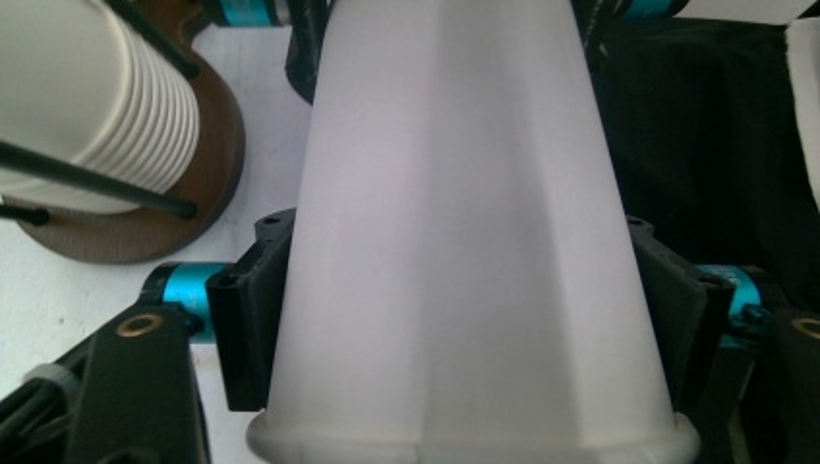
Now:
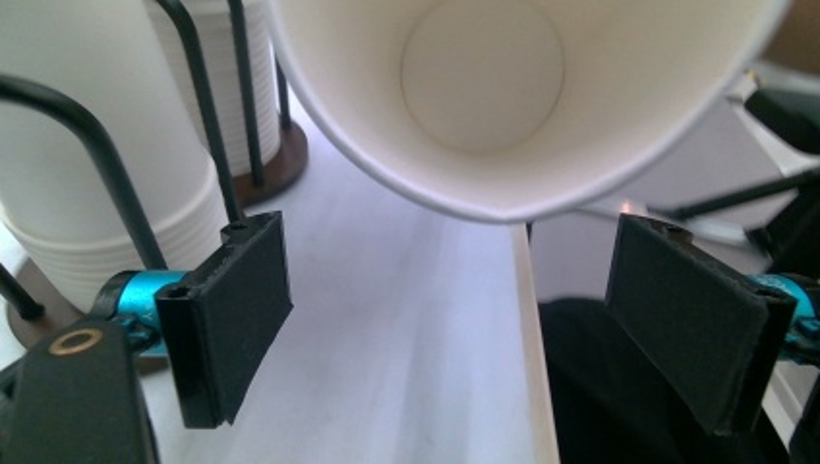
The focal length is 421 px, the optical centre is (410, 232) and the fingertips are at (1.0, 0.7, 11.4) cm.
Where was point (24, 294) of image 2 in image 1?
[21, 211]
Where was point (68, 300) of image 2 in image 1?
[62, 204]
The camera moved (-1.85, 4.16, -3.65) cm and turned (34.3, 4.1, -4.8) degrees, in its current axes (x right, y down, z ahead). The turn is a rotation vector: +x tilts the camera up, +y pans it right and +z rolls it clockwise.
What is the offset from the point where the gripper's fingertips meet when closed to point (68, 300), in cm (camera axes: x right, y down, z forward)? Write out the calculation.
Same point in image 1: (62, 204)
Lens distortion: small
With the camera's turn undone = (62, 204) rotated by (-34.3, -4.1, 4.8) degrees = (-54, 447)
Parallax in y = 447 − 300 = 147 px
Pixels from centre = 447 − 232 = 215 px
Depth = (focal length × move down − pixels from centre × move ahead) / parallax = (421 × 4.16 − 215 × (-3.65)) / 147 = (1751.36 − (-784.75)) / 147 = 2536.11 / 147 = 17.3 cm
Right of the camera = (x − centre x) × depth / focal length = (68 − 410) × 17.3 / 421 = -14.1 cm
Down from the camera = (y − centre y) × depth / focal length = (300 − 232) × 17.3 / 421 = 2.8 cm
From the fingertips = (right, down, depth) − fingertips = (-14.1, 2.8, 17.3) − (1.0, 0.7, 11.4) = (-15.1, 2.1, 5.9) cm
If I closed now, would that point be between the fingertips? no
